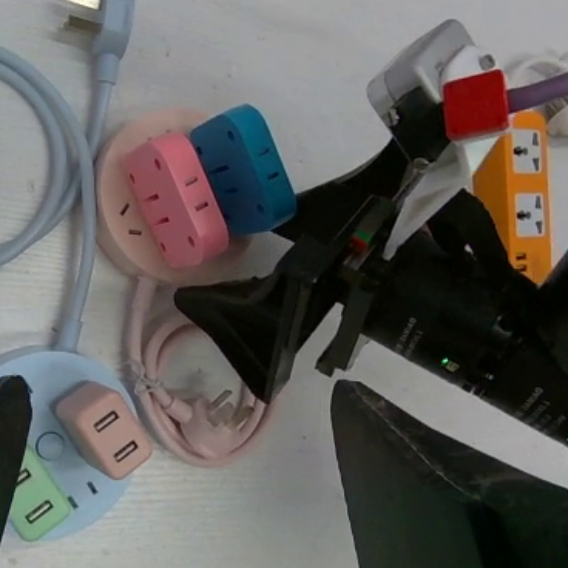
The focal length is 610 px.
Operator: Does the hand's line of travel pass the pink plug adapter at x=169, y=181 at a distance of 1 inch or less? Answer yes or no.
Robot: No.
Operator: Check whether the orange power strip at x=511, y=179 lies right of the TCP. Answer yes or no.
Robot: Yes.
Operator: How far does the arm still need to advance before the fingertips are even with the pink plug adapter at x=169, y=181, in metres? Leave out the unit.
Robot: 0.153
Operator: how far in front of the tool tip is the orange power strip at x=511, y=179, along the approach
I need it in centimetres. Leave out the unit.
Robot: 30.1
